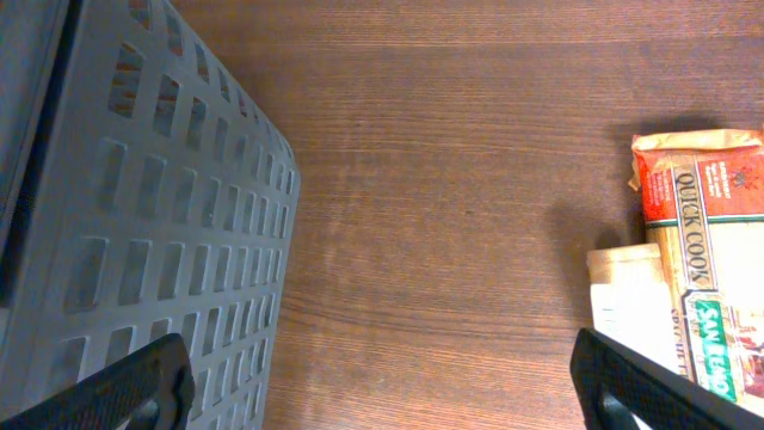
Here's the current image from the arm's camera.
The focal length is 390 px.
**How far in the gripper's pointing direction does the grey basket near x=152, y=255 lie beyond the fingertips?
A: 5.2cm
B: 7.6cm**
B: 7.6cm

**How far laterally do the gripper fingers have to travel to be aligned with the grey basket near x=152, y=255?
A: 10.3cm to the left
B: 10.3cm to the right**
A: 10.3cm to the left

